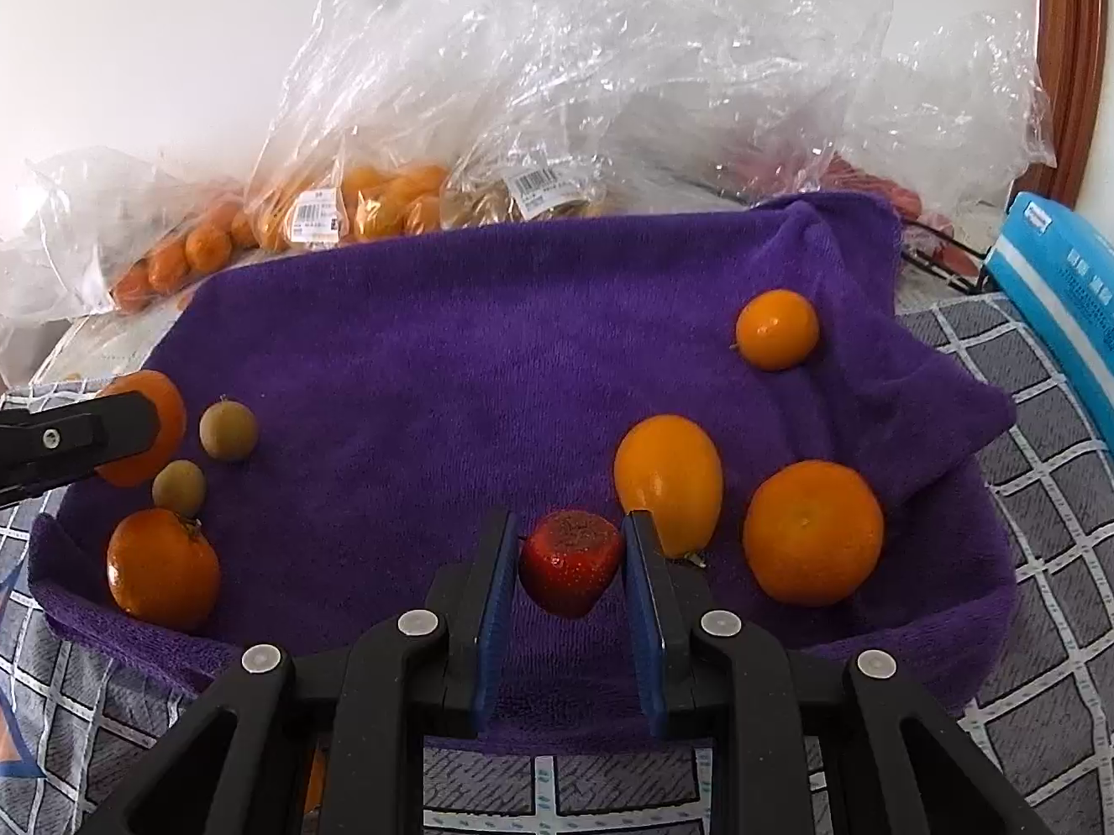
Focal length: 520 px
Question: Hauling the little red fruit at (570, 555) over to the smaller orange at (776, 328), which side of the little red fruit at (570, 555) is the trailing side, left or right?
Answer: left

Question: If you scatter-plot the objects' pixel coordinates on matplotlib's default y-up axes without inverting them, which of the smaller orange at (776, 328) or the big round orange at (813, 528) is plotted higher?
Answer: the big round orange

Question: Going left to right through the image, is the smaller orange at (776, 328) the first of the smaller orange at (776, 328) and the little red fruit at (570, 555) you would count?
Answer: no

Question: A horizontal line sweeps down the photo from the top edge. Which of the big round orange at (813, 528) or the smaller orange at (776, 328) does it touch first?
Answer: the smaller orange

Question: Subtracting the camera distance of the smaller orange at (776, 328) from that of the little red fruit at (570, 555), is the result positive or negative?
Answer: negative

